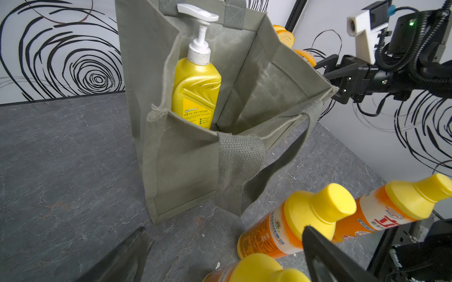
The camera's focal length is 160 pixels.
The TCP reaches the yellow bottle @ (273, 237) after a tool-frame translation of 6 cm to the right, 10 cm down and 6 cm forward.
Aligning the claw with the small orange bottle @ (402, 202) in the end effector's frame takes 25 cm to the right and 8 cm down.
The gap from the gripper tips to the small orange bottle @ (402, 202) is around 28 cm.
